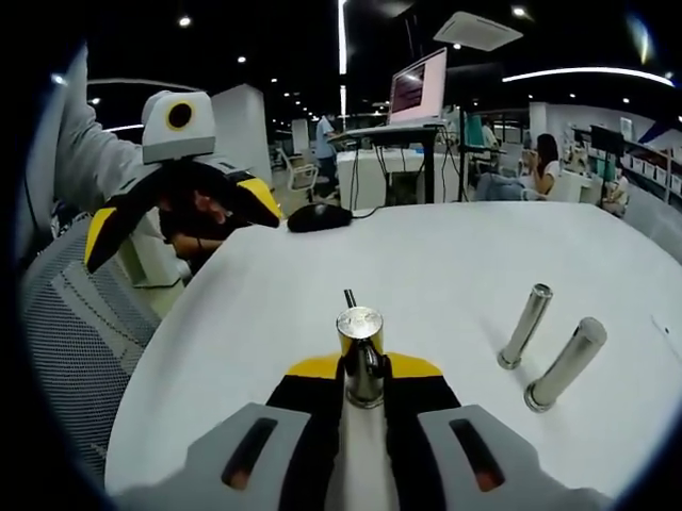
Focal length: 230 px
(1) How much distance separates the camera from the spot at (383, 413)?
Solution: 10.4 centimeters
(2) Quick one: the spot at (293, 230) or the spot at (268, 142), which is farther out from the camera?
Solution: The spot at (268, 142)
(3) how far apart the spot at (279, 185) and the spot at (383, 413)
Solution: 516.0 centimeters
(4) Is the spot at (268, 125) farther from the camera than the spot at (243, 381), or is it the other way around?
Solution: The spot at (268, 125)
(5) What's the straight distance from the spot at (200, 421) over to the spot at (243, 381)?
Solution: 4.7 centimeters
